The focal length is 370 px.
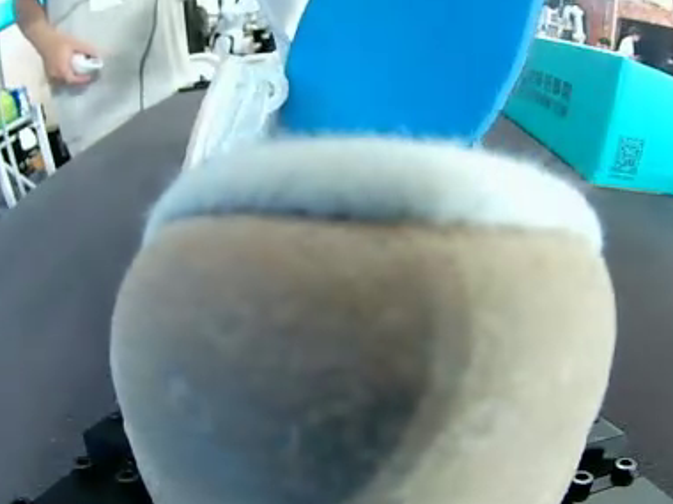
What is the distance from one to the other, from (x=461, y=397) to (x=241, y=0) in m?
3.027

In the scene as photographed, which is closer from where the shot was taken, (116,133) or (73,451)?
(73,451)

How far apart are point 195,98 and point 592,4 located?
507.5 cm

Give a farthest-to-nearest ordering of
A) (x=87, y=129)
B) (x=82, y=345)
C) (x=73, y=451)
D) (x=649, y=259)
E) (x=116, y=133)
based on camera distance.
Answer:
(x=87, y=129) → (x=116, y=133) → (x=649, y=259) → (x=82, y=345) → (x=73, y=451)

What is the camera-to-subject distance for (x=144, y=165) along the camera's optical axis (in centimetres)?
36.6

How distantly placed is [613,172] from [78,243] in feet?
1.633

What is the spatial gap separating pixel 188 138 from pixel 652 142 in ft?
1.785

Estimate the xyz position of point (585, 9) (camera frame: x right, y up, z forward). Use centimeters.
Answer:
(296.0, 300.2, 305.3)

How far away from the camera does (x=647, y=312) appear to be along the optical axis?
16.8 centimetres

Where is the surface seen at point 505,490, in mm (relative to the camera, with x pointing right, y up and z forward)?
(22, -32, 38)

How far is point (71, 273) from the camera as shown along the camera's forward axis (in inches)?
8.31

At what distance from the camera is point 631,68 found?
23.6 cm

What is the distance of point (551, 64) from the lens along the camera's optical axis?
0.362 meters

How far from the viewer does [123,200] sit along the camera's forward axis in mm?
297

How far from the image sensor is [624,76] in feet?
0.797

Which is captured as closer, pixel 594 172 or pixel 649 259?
pixel 649 259

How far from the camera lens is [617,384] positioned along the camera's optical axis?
0.132 metres

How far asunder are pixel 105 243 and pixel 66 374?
0.124 metres

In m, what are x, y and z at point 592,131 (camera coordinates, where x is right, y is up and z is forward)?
(0.262, 0.127, 0.305)

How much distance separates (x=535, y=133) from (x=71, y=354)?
533 millimetres

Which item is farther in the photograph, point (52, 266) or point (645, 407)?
point (52, 266)

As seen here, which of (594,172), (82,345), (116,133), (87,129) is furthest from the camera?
(87,129)

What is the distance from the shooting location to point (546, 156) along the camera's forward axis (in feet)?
1.234
